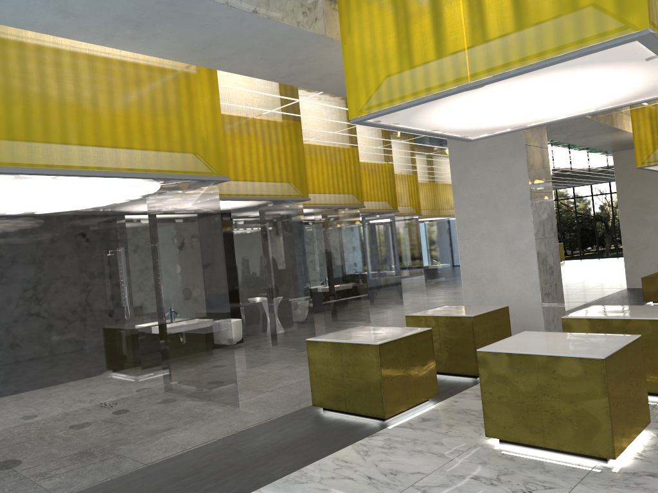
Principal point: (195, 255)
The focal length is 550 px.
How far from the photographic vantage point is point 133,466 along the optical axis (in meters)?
6.98

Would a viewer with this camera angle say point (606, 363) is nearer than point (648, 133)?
Yes

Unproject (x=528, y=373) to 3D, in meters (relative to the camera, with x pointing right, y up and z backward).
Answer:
(3.76, -1.35, -6.20)

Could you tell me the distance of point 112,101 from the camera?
315 inches

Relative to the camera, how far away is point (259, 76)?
8.67 metres

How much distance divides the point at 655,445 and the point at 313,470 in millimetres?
3802

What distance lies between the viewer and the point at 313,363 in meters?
8.57

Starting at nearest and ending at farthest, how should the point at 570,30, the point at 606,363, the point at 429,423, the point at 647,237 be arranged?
the point at 570,30, the point at 606,363, the point at 429,423, the point at 647,237

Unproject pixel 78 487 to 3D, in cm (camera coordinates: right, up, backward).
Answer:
(-139, -274, -645)

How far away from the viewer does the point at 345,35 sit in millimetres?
7064

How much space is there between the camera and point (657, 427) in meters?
6.68

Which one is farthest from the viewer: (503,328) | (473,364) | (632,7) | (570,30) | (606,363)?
(503,328)

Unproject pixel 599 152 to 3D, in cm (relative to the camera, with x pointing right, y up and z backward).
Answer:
(1851, 470, -2513)

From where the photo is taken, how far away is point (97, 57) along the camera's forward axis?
790 centimetres

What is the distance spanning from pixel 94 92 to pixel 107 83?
29cm

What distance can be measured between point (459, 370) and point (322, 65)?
586 cm

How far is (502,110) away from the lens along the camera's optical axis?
23.9 ft

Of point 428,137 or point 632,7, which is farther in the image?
point 428,137

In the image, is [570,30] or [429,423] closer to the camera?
[570,30]

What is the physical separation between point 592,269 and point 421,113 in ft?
107

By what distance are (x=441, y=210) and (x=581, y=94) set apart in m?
26.7

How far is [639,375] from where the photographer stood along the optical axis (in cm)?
641

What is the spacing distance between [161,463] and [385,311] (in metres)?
16.3
